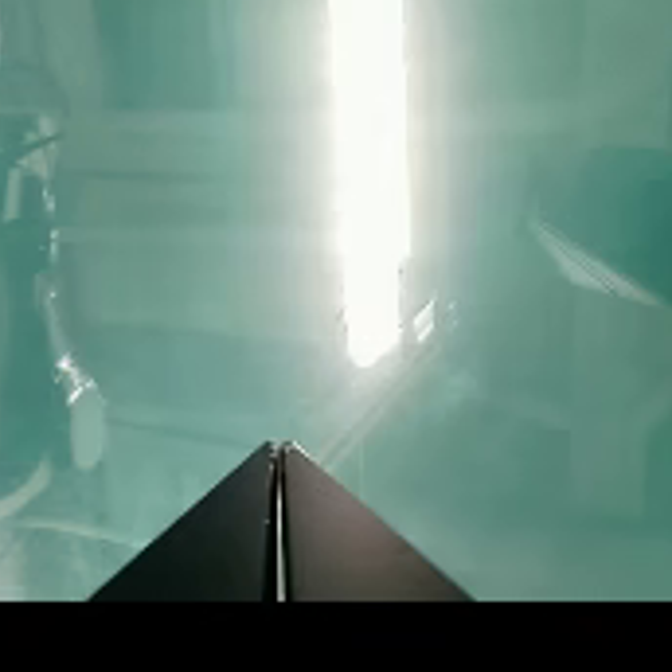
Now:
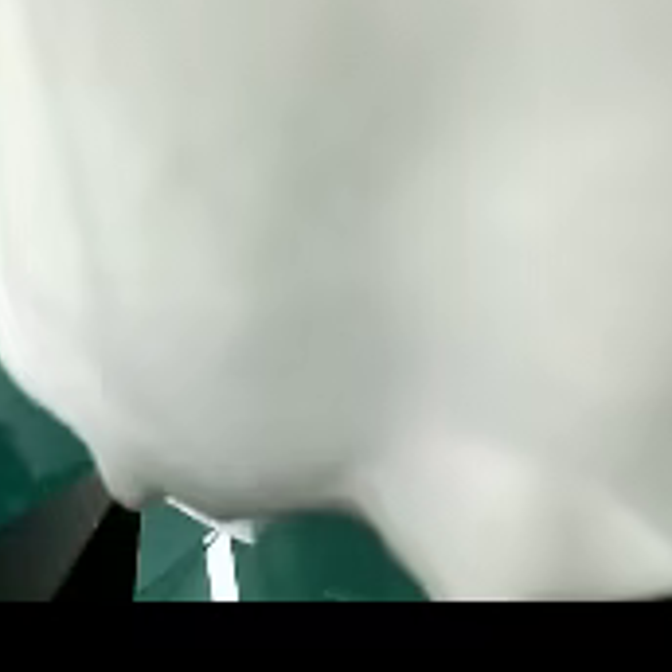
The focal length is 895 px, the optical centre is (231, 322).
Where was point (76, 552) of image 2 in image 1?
on the gripper
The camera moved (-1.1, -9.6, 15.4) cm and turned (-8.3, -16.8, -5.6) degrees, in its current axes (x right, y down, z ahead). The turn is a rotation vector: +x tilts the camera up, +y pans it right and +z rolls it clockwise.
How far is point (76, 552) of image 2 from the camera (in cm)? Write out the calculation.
In image 1: it moves with the camera, so can't triangulate
Depth ~ 15.5 cm
